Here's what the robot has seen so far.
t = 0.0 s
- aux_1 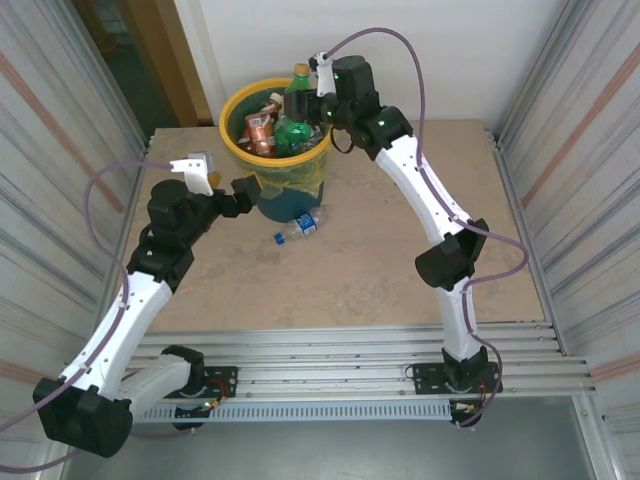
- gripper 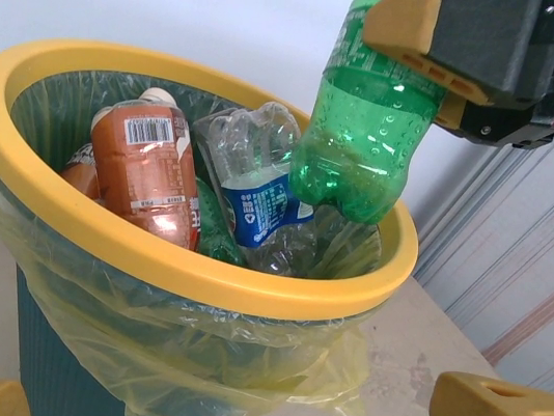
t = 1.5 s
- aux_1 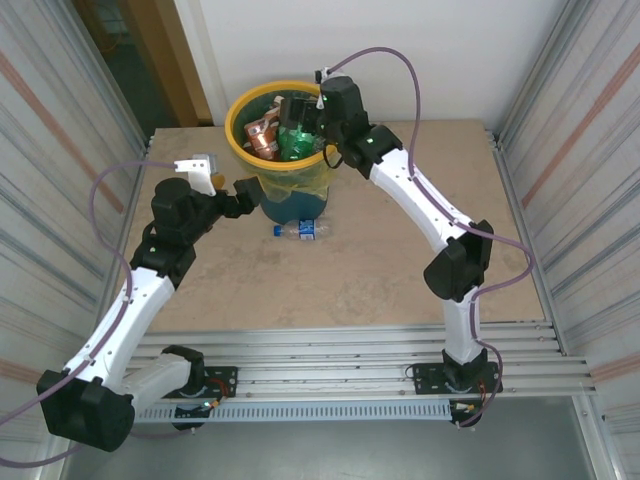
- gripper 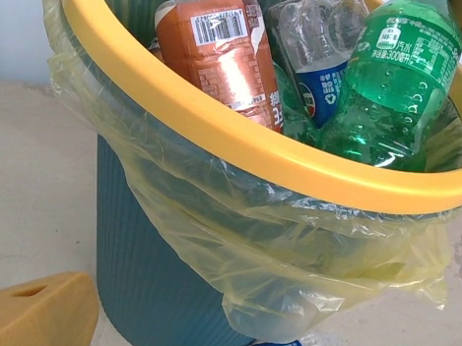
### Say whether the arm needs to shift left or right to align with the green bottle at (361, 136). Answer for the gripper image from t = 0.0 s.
Right.

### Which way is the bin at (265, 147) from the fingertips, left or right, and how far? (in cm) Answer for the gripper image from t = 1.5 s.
0.7 cm left.

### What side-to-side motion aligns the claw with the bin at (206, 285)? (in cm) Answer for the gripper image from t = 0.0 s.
0.7 cm left.

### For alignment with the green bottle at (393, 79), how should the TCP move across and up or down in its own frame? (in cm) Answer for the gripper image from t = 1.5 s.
5.9 cm right, 1.4 cm up.

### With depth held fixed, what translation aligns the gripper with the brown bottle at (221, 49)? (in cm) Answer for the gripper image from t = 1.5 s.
3.1 cm left, 3.1 cm up.

